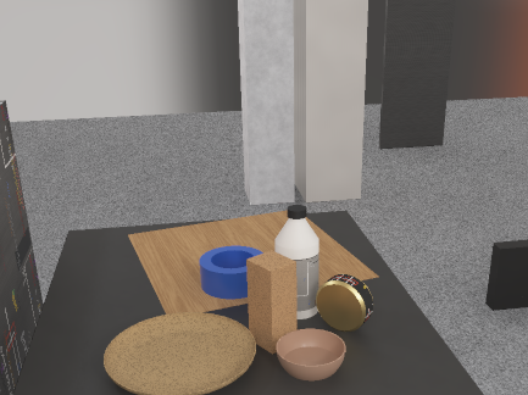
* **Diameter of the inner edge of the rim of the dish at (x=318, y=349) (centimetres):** 9.3
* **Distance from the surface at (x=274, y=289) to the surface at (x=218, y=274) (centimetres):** 20.4
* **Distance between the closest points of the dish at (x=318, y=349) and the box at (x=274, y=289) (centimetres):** 0.8
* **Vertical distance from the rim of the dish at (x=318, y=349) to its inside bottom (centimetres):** 2.5
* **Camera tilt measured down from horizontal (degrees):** 19
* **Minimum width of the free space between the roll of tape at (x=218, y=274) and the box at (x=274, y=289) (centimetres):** 11.4
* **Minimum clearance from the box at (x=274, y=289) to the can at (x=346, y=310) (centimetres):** 5.7
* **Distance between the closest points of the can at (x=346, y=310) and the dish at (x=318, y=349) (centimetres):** 5.2
